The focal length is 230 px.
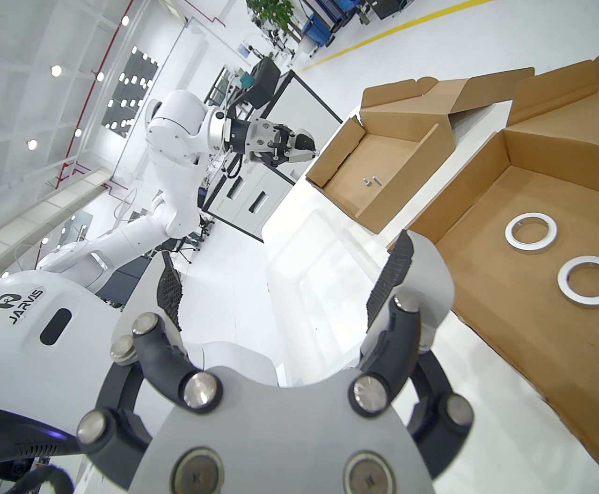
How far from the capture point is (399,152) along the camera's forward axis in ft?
1.629

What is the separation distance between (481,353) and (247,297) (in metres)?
2.154

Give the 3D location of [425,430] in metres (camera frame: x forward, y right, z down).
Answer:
(0.060, 0.040, 0.055)

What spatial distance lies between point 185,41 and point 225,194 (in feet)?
17.770

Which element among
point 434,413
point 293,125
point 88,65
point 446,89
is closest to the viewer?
point 434,413

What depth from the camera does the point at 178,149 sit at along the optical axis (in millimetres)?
386

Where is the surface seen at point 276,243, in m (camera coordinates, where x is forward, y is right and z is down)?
(0.801, -0.045, 0.011)

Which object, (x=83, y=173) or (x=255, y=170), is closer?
(x=255, y=170)

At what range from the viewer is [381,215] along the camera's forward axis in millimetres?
423

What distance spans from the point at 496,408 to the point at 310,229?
1.293 ft

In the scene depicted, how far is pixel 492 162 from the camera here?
0.288 meters

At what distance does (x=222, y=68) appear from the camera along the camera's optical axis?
4.696 m

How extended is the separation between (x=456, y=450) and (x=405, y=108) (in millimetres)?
573

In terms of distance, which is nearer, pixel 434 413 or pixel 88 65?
pixel 434 413

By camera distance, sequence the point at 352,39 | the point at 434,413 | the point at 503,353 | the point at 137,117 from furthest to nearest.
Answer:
the point at 137,117 → the point at 352,39 → the point at 503,353 → the point at 434,413

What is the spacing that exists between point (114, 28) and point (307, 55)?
12.294 feet

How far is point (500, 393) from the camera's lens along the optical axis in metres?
0.209

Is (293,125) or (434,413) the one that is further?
(293,125)

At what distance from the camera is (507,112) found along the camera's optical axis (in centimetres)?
33.3

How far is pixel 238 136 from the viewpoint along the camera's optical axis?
380 millimetres

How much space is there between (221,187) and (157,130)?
661 mm

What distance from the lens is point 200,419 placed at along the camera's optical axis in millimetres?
54

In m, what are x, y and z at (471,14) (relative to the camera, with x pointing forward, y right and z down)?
(1.489, 1.431, -1.752)
